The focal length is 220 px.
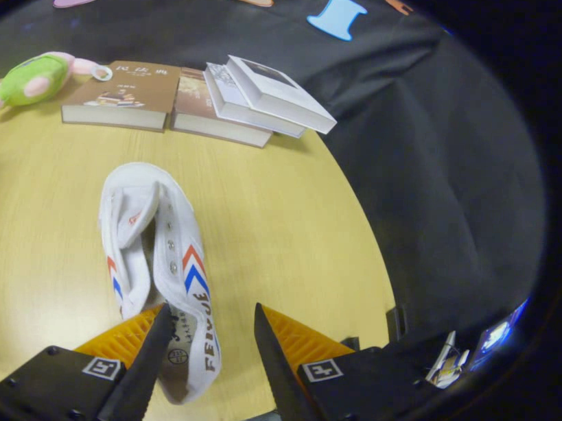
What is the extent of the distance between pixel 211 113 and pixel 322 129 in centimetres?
19.9

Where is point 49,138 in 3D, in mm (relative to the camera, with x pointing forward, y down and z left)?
(163, -127, 297)

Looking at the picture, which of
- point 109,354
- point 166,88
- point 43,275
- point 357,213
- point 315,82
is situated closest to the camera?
point 109,354

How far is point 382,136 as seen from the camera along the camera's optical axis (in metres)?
0.82

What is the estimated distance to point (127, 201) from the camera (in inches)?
5.86

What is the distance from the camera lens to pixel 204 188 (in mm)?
265

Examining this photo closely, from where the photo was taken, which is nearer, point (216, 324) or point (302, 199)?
point (216, 324)

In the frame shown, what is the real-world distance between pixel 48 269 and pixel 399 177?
985 millimetres

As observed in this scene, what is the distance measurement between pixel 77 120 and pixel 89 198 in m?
0.16

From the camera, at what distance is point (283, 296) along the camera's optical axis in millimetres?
243

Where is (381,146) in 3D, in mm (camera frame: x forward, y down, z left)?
(831, -299, -432)

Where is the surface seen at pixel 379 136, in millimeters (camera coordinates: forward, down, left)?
(832, -347, -428)

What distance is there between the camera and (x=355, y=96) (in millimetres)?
770

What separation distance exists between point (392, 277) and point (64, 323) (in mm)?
972

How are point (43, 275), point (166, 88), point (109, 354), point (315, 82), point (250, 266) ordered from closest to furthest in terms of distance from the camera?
point (109, 354) → point (43, 275) → point (250, 266) → point (166, 88) → point (315, 82)

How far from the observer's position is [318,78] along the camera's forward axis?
0.68 meters

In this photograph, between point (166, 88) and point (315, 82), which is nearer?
point (166, 88)

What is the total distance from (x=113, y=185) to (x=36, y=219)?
0.353 feet

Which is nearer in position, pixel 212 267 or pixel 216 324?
pixel 216 324

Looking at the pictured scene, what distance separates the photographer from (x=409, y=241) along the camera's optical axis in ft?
2.50

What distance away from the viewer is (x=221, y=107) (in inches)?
11.73

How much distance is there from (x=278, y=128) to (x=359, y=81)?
0.65 metres

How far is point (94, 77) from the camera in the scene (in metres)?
0.23
